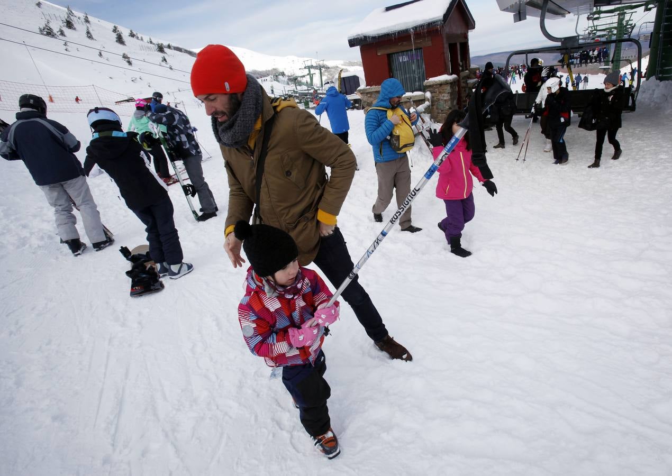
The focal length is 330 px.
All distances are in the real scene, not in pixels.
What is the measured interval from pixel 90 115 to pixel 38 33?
31.7m

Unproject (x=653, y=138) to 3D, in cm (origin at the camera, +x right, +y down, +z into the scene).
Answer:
(721, -225, 741)

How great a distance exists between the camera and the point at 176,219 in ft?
21.2

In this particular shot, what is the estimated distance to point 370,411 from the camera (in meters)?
2.46

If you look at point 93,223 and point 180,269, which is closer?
point 180,269

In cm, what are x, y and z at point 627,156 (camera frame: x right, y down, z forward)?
(615, -173, 689)

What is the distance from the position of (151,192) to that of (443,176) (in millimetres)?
3728

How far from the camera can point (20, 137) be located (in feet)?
15.1

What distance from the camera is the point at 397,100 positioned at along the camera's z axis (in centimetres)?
484

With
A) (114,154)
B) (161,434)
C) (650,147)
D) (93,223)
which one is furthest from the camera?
(650,147)

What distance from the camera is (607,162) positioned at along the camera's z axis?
686 centimetres

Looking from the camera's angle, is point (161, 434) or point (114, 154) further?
point (114, 154)

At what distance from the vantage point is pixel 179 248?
4.53 metres

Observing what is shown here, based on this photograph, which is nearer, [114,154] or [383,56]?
[114,154]

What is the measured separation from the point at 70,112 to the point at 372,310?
56.5ft

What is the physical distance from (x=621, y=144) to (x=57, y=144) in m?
11.0

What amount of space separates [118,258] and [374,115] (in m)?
4.62

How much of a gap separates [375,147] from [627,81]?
14.9 meters

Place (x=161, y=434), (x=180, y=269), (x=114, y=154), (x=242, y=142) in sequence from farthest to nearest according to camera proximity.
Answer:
(x=180, y=269)
(x=114, y=154)
(x=161, y=434)
(x=242, y=142)

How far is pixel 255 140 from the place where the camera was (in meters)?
2.00

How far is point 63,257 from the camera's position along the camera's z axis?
5.42 meters

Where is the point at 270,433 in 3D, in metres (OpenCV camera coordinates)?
(-0.48, 1.45, 2.41)

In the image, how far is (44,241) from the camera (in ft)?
19.1
